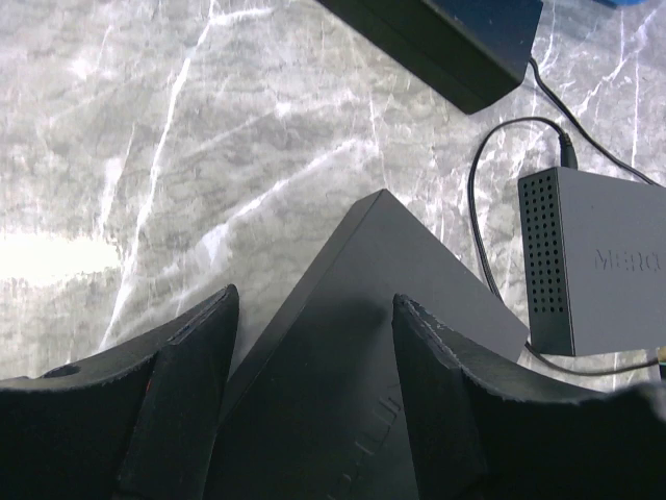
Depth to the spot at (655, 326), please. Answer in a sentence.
Relative to the camera, the spot at (655, 326) sits at a depth of 234 millimeters.
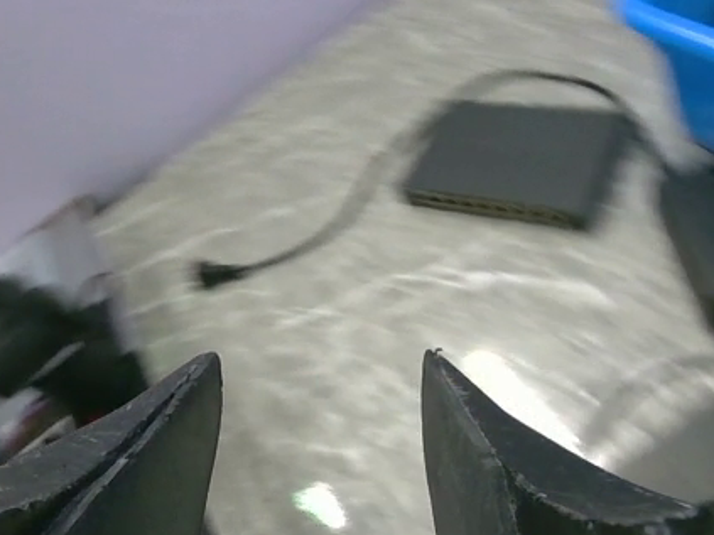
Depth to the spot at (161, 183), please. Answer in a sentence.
Relative to the camera, the spot at (161, 183) sits at a depth of 737 millimeters.
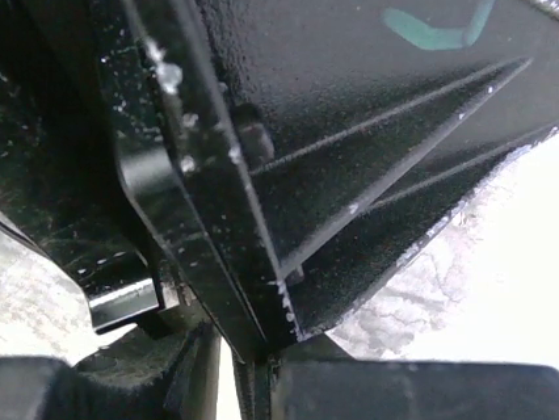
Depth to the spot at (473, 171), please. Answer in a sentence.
Relative to the camera, the spot at (473, 171) sits at a depth of 92 millimeters.
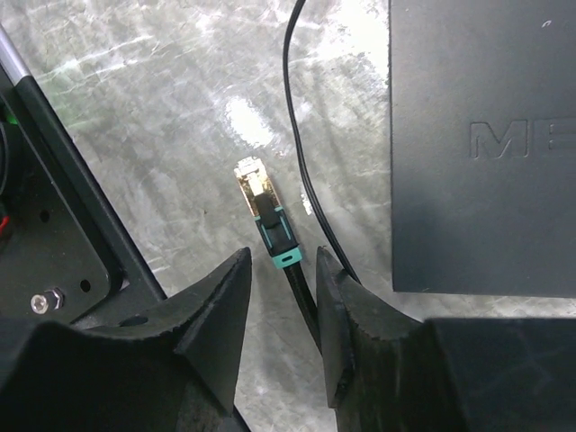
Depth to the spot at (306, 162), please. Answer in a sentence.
Relative to the camera, the spot at (306, 162) sits at a depth of 150 millimeters.
